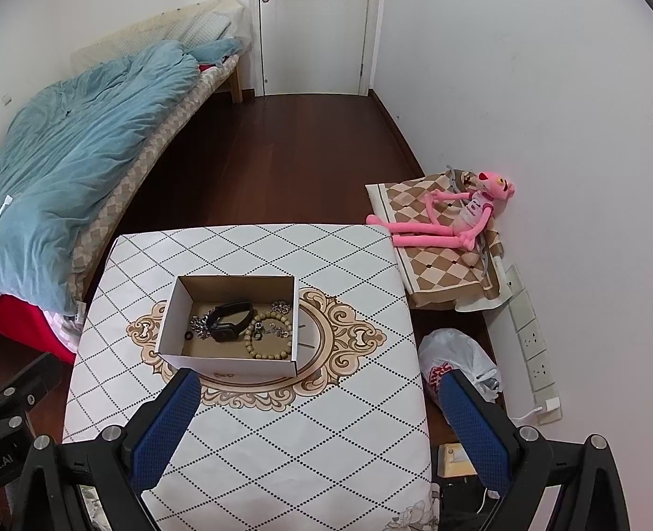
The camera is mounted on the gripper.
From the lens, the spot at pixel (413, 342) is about 41 cm away.
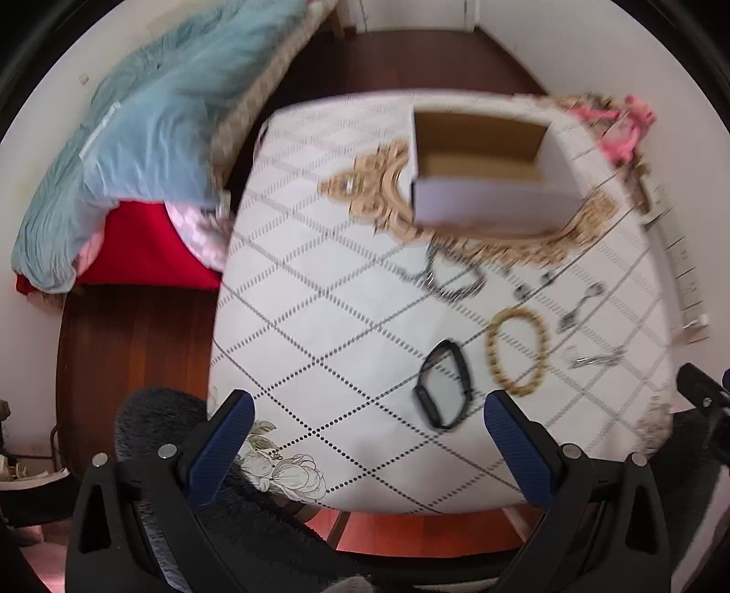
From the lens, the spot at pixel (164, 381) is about 77 cm away.
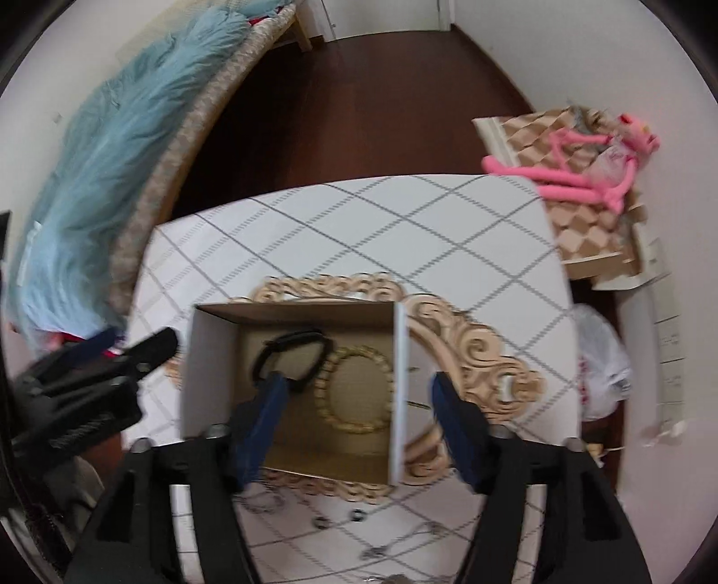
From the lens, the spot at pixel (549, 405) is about 19 cm away.
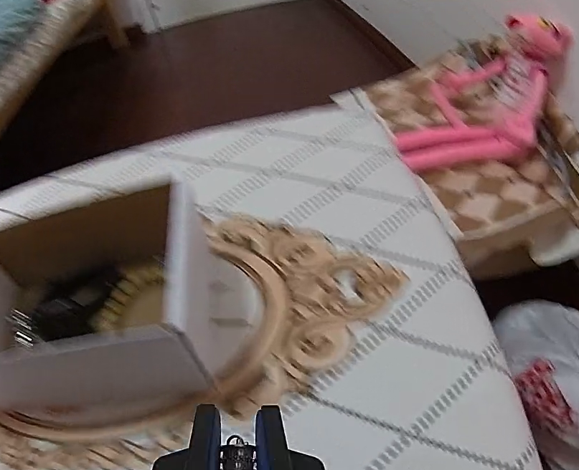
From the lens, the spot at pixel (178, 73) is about 169 cm away.
